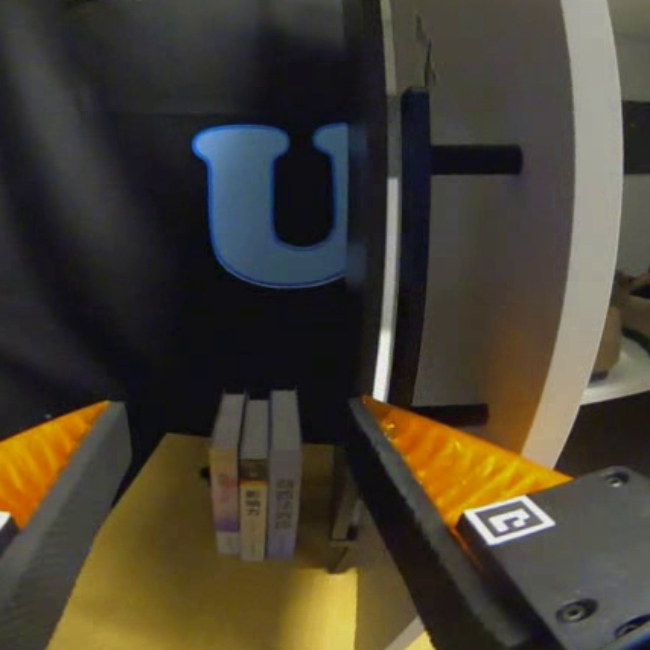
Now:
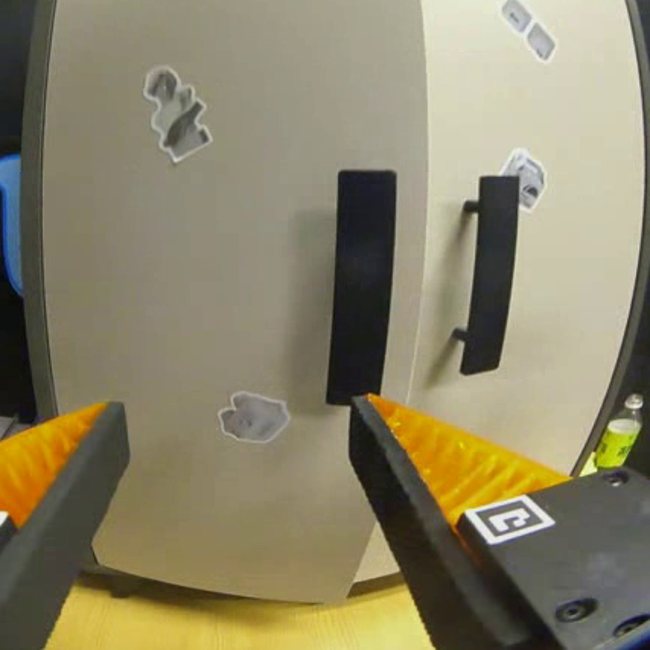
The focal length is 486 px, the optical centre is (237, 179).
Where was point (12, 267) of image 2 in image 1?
[219, 242]
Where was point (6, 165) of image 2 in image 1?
[212, 136]
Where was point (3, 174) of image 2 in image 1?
[209, 146]
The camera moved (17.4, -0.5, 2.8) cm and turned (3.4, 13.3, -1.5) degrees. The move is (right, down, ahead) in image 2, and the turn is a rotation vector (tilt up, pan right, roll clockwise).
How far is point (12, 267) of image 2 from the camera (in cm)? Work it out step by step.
In image 1: (219, 242)
Lens distortion: too large to triangulate
Depth by eye ≈ 82.4 cm
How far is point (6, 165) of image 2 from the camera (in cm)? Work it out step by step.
In image 1: (212, 136)
Lens distortion: too large to triangulate
Depth by eye ≈ 82.2 cm
